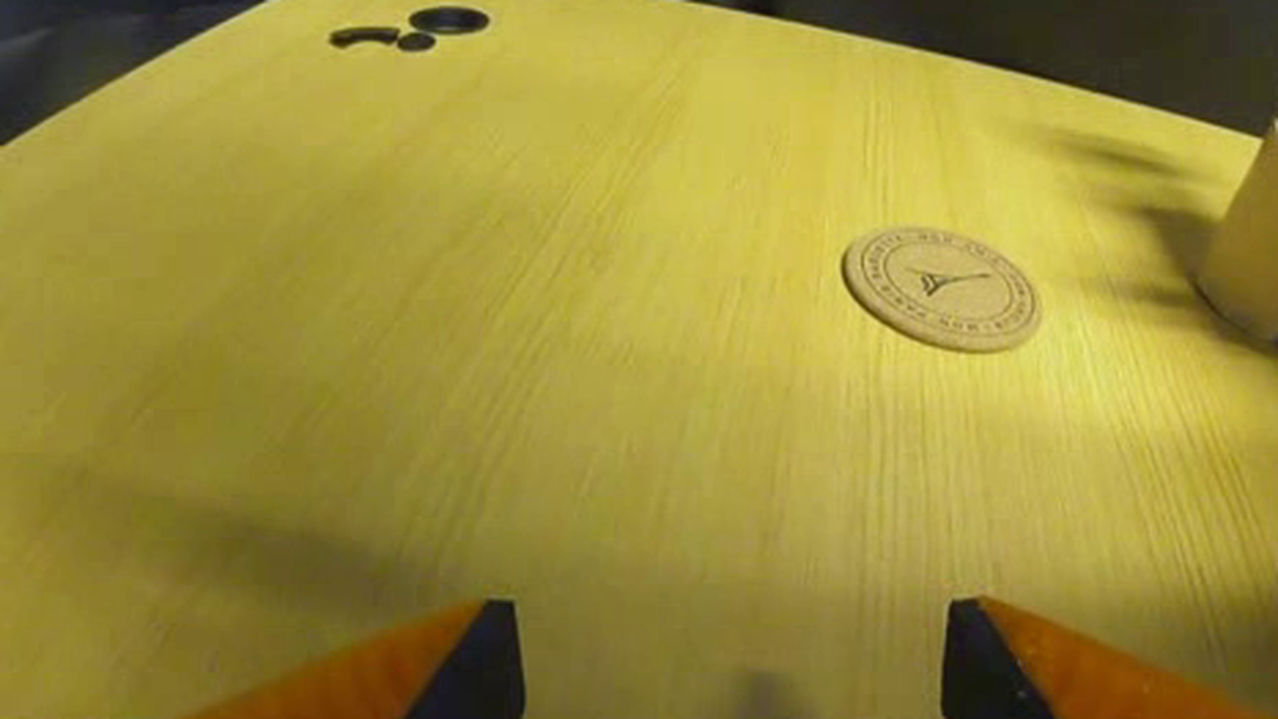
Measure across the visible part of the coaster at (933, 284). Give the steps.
Real span ≈ 9.0 cm
Edges: (842, 263), (1037, 312)
Span in pixels = √((1037 - 842)² + (312 - 263)²) = 201 px
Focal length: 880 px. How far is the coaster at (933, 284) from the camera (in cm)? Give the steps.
Depth = focal length · real span / span in pixels = 880 · 9.0 / 201 = 39.4 cm
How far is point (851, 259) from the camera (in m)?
0.377
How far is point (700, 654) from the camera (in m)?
0.201
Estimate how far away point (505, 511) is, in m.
0.230
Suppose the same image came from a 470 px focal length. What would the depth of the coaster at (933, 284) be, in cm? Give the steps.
Depth = focal length · real span / span in pixels = 470 · 9.0 / 201 = 21.0 cm
